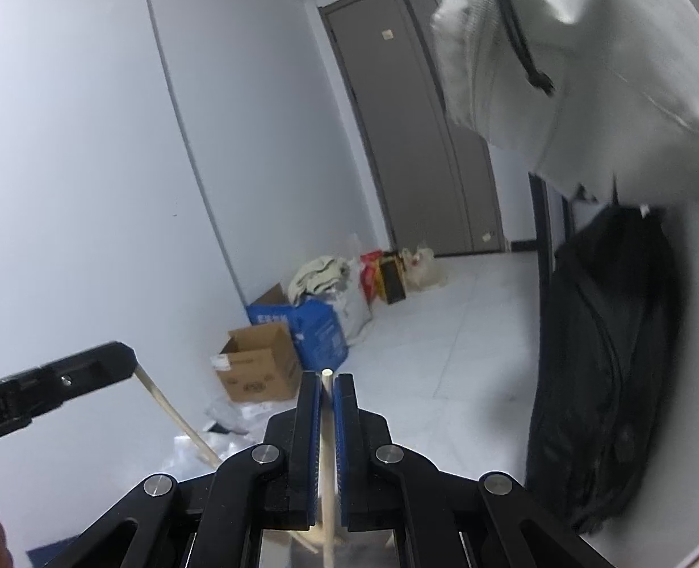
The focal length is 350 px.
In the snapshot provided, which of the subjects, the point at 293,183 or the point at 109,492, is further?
the point at 293,183

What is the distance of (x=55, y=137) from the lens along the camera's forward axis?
727 millimetres

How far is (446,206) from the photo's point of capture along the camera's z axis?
7.676 ft

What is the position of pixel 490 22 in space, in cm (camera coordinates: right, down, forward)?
(7.8, -14.0, 13.8)

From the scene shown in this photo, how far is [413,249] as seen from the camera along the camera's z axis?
8.541 feet

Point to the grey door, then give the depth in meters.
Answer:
(423, 125), 2.140 meters

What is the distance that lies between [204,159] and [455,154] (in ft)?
5.219

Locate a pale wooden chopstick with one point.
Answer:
(327, 460)

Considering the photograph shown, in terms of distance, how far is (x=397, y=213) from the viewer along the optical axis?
253.6cm

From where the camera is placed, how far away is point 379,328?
5.797ft

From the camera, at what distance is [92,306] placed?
86.0 cm

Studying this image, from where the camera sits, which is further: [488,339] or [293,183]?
[293,183]

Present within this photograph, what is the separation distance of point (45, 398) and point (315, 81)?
240.2cm

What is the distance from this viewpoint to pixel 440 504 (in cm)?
6.2

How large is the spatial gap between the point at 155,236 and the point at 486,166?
195.4 centimetres

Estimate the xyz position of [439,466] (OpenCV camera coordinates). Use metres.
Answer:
(0.271, 0.531, 0.904)

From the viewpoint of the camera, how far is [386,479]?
0.075 m

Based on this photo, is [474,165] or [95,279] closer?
[95,279]

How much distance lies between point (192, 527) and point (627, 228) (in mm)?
399
